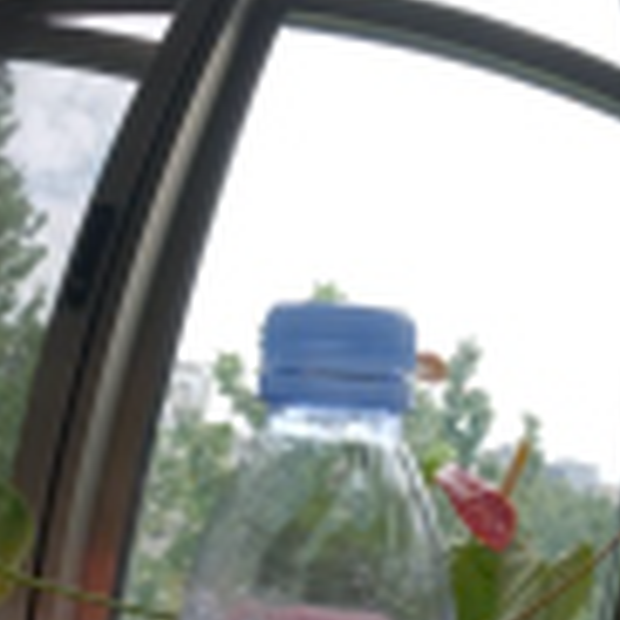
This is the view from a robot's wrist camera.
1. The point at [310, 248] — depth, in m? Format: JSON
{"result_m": 0.781}
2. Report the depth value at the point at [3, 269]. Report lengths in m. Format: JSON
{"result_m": 0.722}
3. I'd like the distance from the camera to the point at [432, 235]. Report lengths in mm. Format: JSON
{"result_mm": 792}
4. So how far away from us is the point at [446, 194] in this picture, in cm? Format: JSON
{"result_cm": 81.3}
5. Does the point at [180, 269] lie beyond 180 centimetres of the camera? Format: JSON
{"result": false}
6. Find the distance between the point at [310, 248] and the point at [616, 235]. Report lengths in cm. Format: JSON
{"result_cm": 45.8}
